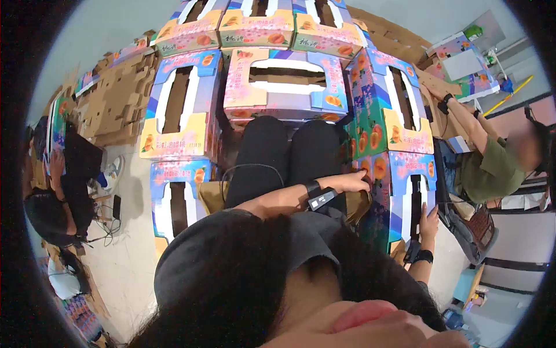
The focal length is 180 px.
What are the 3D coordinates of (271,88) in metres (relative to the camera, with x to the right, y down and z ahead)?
(-0.063, -0.254, 0.500)

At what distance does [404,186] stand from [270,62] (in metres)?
0.579

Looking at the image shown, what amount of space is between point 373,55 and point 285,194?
22.01 inches

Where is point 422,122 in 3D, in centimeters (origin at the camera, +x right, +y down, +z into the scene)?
(46.3, -17.6, 48.8)

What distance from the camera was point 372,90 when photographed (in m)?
0.498

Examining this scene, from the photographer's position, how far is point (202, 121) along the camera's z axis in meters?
0.459

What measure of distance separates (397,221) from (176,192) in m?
0.713

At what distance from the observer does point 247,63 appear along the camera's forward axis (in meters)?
0.493

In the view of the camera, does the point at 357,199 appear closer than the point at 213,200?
No

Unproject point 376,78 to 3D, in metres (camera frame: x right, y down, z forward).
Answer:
(0.280, -0.312, 0.482)

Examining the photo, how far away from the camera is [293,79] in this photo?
59.6cm

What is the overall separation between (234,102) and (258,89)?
0.267ft

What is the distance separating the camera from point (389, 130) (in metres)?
0.456

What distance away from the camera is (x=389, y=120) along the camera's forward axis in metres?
0.459

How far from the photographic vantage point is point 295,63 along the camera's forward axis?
52.8 centimetres

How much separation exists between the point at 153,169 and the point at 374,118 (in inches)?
30.61

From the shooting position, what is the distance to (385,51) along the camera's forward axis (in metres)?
0.986

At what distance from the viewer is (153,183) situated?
482 millimetres

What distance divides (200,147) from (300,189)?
304 millimetres

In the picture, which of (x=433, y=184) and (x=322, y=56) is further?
(x=322, y=56)
